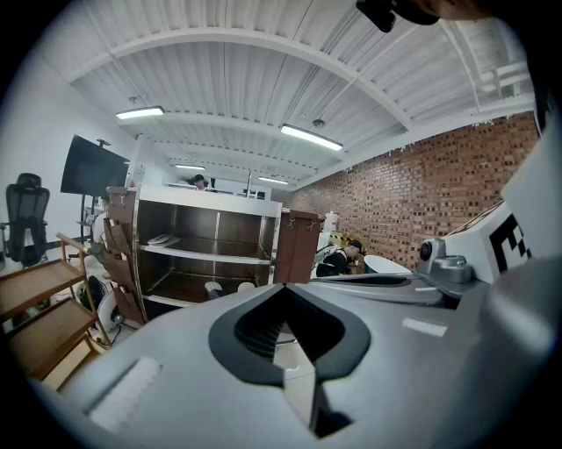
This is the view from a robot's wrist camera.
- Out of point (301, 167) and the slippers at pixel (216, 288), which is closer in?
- Going with the slippers at pixel (216, 288).
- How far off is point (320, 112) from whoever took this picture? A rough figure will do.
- 182 cm, roughly.
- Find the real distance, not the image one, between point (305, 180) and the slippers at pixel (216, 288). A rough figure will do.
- Straight line: 503 cm.
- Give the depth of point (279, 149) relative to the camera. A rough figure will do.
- The camera is 335 cm from point (279, 149).
